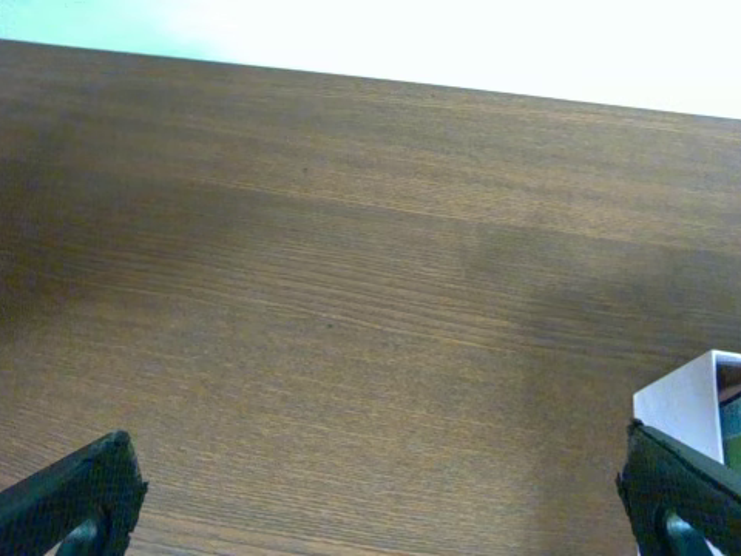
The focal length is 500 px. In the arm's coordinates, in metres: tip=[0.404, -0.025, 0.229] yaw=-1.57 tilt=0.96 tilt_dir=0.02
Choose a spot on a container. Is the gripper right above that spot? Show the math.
Container: pixel (684, 410)
Spot straight below the gripper: (393, 522)
Offset right in the picture ~ 0.158 m
Offset up in the picture ~ 0.052 m
Picture right, in the arm's axes = (cos(yaw), sin(yaw)) = (cos(-1.57), sin(-1.57)) = (0.001, -1.000)
Picture up, in the arm's axes = (-sin(yaw), cos(yaw)) = (1.000, 0.001)
Move = offset right * picture right + offset up * picture up = 0.158 * (0.001, -1.000) + 0.052 * (1.000, 0.001) = (0.052, -0.158) m
Goal = tip + move = (0.404, -0.025) + (0.052, -0.158) = (0.456, -0.183) m
Length of the move = sqrt(0.052**2 + (-0.158)**2) = 0.166 m
Lined up (within 0.02 m)? 0.166 >= 0.02, so no
